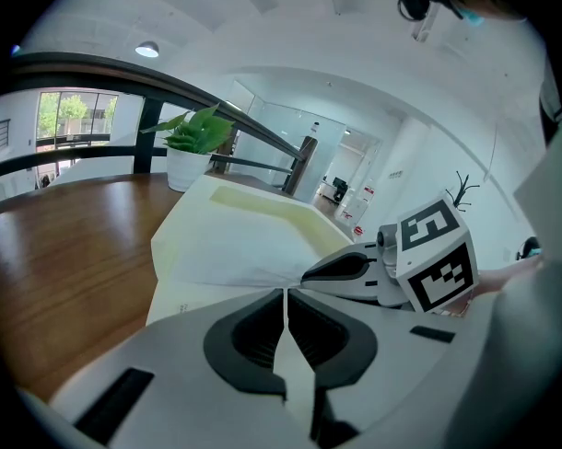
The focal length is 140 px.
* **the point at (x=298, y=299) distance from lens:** 0.09 m
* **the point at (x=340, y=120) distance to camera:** 2.65 m
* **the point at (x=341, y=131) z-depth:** 2.78 m
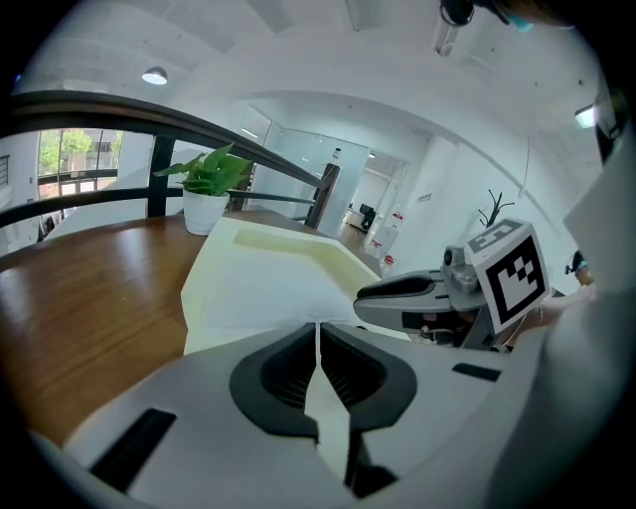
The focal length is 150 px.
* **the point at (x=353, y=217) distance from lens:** 4.35 m
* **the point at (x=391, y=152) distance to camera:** 2.68 m
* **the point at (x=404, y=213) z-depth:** 2.61 m
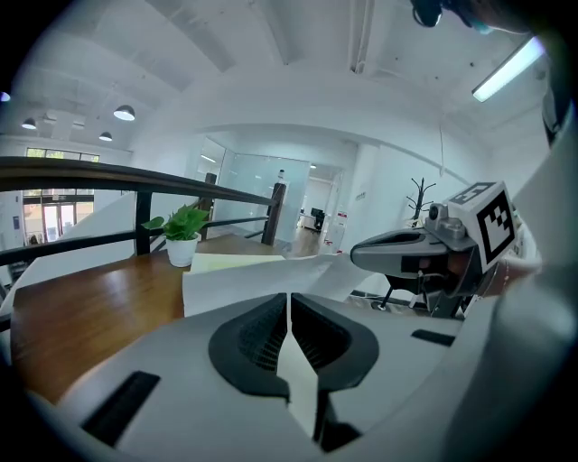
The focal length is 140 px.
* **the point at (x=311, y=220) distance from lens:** 4.57 m
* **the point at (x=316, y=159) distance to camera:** 3.30 m
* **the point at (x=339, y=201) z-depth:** 3.24 m
